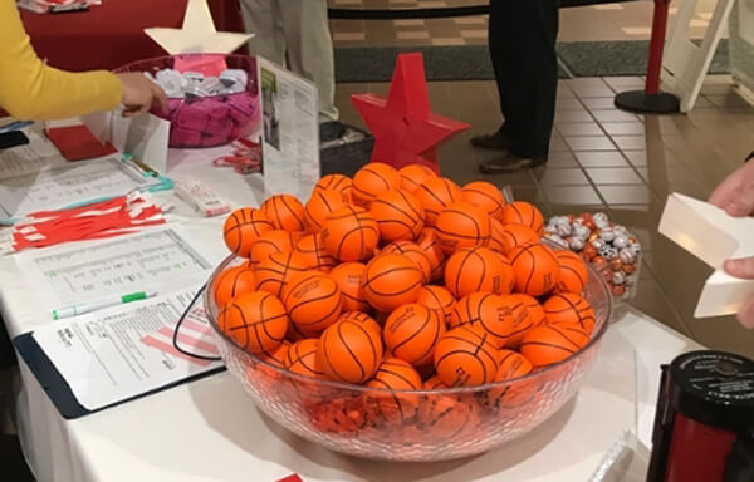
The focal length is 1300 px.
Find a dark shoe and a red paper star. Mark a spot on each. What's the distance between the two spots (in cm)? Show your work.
Dark shoe: at (510, 163), depth ≈ 390.7 cm
Red paper star: at (406, 118), depth ≈ 174.4 cm
Difference in the image plane ≈ 36.9 cm
Depth difference = 390.7 − 174.4 = 216.3 cm
Total distance = √(difference in the image plane² + depth difference²) = √(36.9² + 216.3²) = 219.4 cm
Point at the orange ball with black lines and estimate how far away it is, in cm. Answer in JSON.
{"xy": [553, 343], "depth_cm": 130.3}
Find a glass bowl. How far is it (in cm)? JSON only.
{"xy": [415, 407], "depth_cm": 123.5}
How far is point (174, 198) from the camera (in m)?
1.947
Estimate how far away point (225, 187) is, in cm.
200.8
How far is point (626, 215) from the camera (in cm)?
354.7
